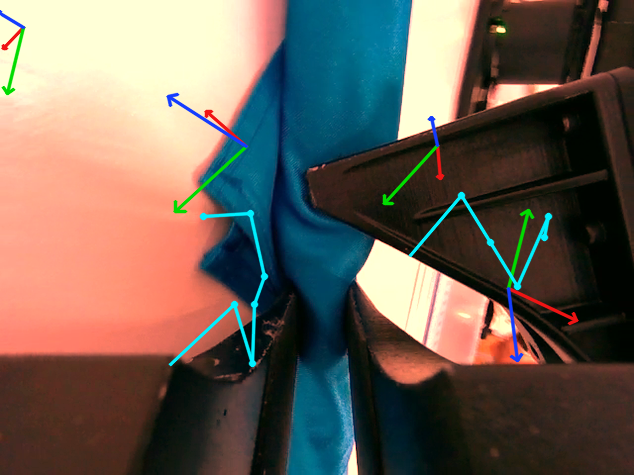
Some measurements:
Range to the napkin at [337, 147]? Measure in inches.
Approx. 4.9 inches.
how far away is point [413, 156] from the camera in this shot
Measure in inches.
Approx. 4.5 inches.
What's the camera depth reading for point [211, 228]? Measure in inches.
Approx. 4.3 inches.
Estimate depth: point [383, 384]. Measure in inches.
Approx. 2.6 inches.
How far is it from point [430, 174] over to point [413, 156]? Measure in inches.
Approx. 0.3 inches.
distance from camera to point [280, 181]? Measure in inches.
Approx. 5.1 inches.
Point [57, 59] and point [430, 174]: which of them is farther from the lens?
Point [430, 174].
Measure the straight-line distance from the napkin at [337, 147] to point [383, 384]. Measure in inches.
Approx. 3.1 inches.
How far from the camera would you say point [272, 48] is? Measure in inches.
Approx. 4.6 inches.
